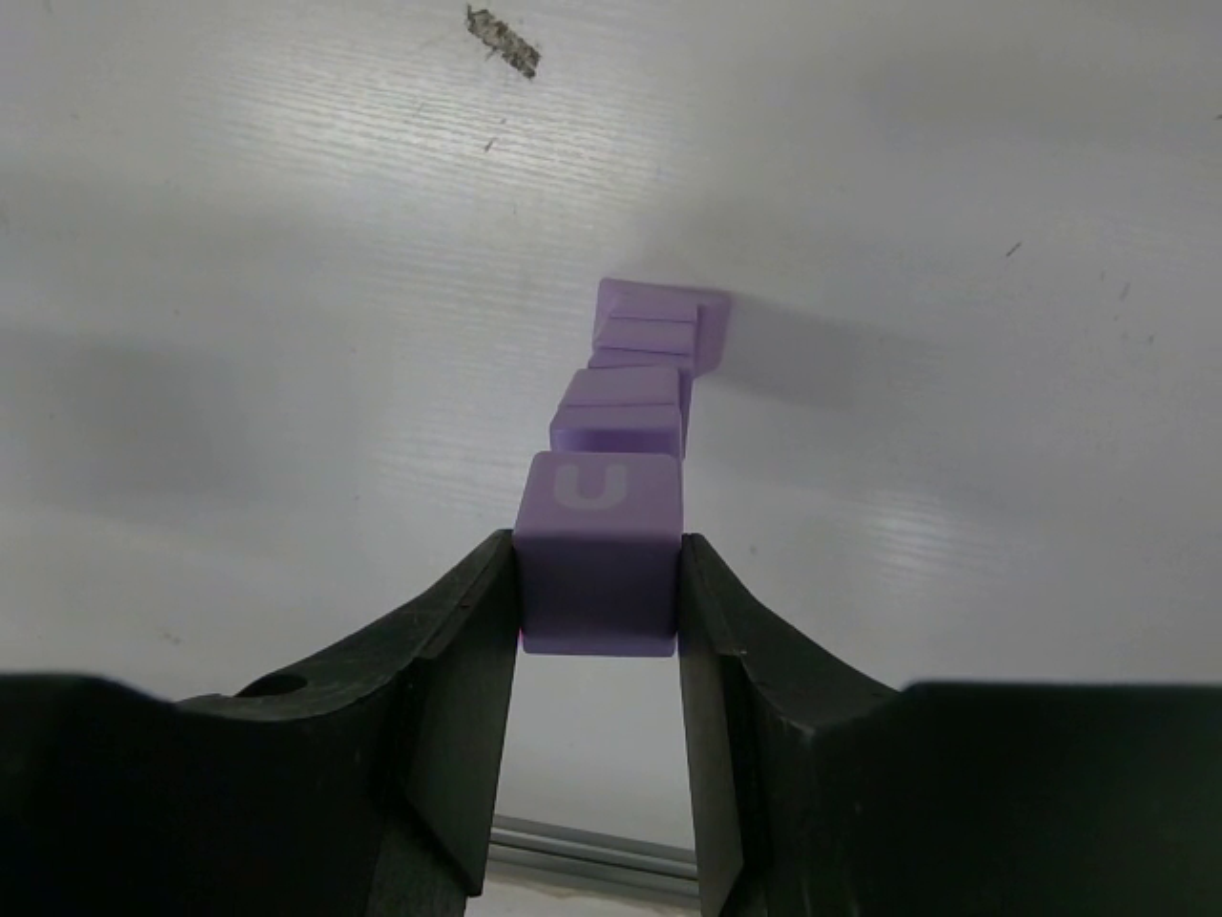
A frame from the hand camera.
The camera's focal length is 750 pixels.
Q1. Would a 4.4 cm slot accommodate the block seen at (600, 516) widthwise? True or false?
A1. true

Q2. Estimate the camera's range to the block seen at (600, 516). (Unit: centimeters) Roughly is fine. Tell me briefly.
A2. Its depth is about 14 cm.

